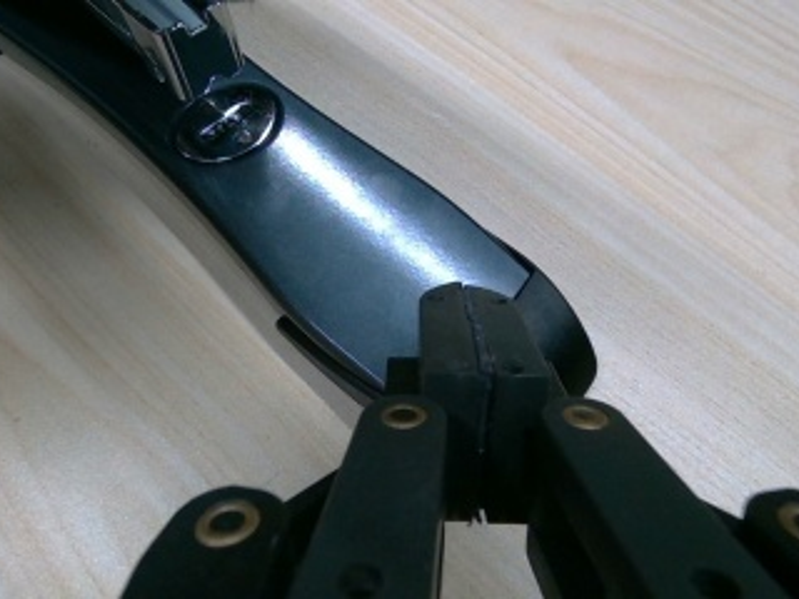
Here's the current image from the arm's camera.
What would the round metal anvil measure tip to tip, in mm?
I make the round metal anvil about 27 millimeters.

What depth does the camera see the round metal anvil at, in mm?
The round metal anvil sits about 137 millimeters away.

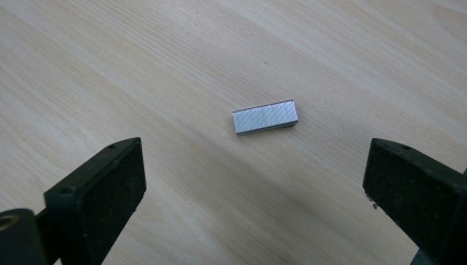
What would the small silver staple block measure tip to tip, in mm?
I make the small silver staple block about 35 millimeters.

What depth does the camera see the small silver staple block at, in mm?
The small silver staple block sits about 128 millimeters away.

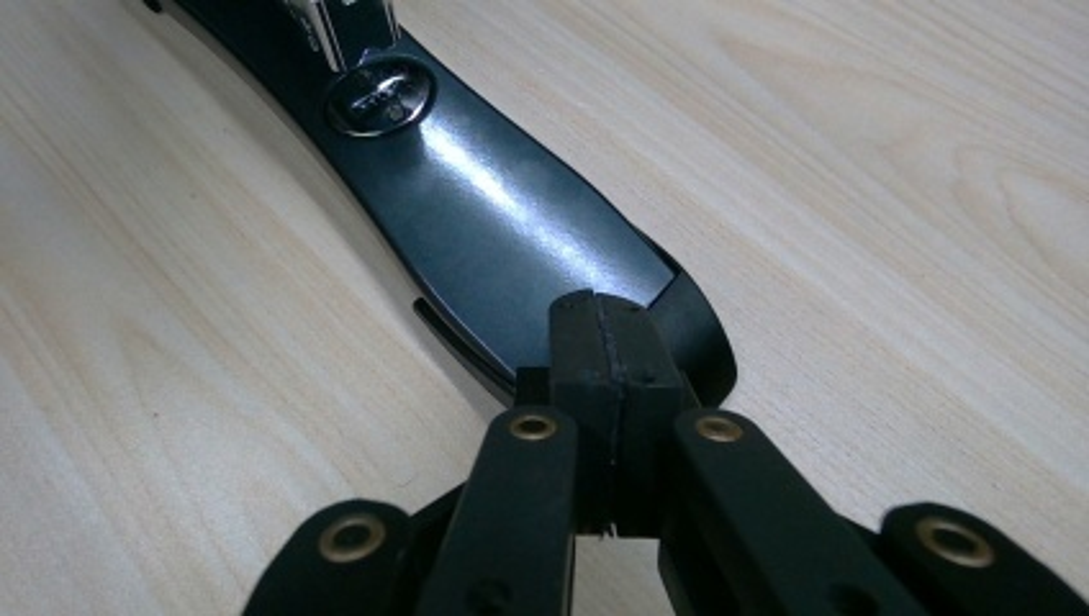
What depth does the camera see the round silver anvil at, in mm?
The round silver anvil sits about 138 millimeters away.

